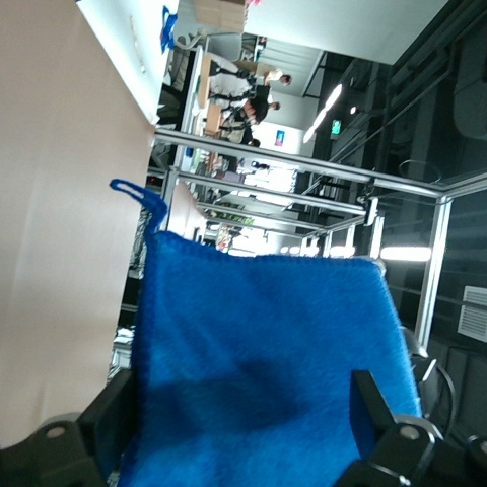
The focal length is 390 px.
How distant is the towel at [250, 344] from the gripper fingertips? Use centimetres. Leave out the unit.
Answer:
2
